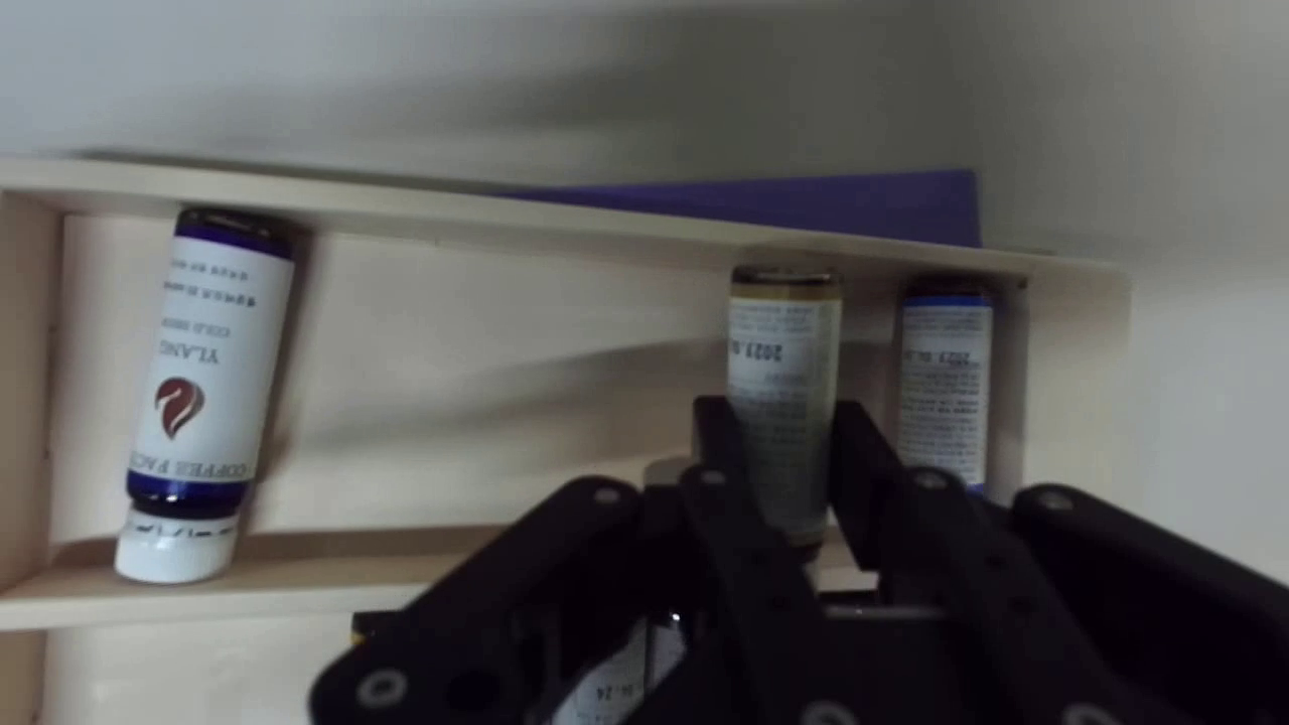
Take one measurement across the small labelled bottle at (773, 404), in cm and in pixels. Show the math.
True size ≈ 2.2 cm
Edges: (729, 402), (834, 409)
Size in the image = √((834 - 729)² + (409 - 402)²) = 105 px
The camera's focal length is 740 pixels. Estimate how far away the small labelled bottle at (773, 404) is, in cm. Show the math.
Depth = focal length · true size / size in the image = 740 · 2.2 / 105 = 15.5 cm
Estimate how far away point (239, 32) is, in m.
0.18
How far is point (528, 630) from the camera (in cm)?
9.6
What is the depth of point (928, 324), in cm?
19.8
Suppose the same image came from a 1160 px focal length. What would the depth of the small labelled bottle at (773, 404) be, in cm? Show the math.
Depth = focal length · true size / size in the image = 1160 · 2.2 / 105 = 24.3 cm
